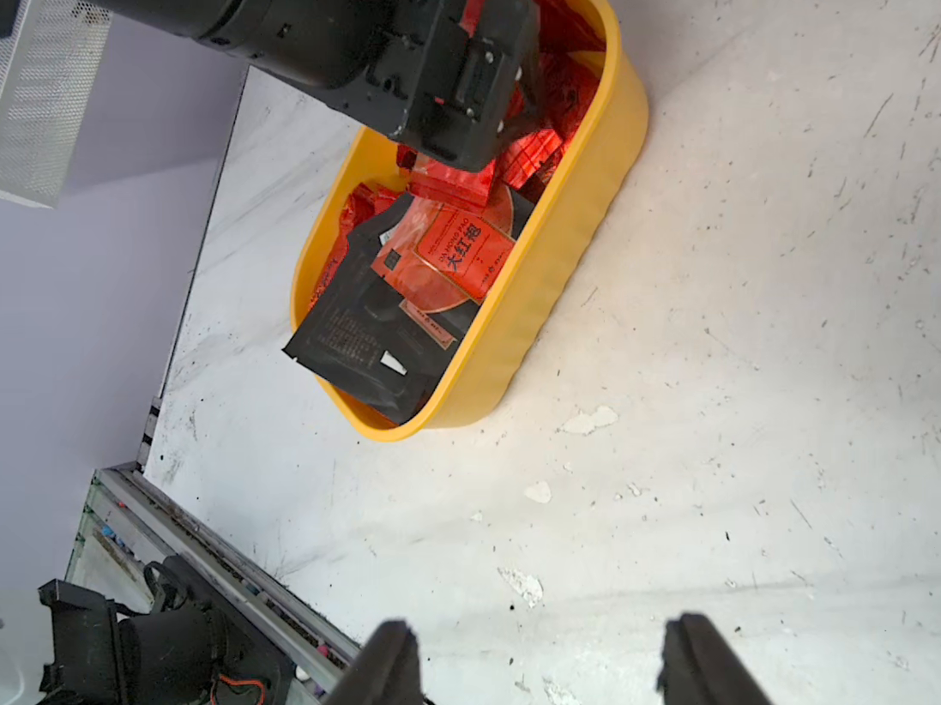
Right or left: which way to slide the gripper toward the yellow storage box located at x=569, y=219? Right, that's it.
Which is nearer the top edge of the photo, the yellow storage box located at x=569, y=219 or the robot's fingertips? The yellow storage box located at x=569, y=219 is closer to the top edge than the robot's fingertips.
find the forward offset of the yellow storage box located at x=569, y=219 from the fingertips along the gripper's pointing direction The yellow storage box located at x=569, y=219 is 0.219 m ahead.
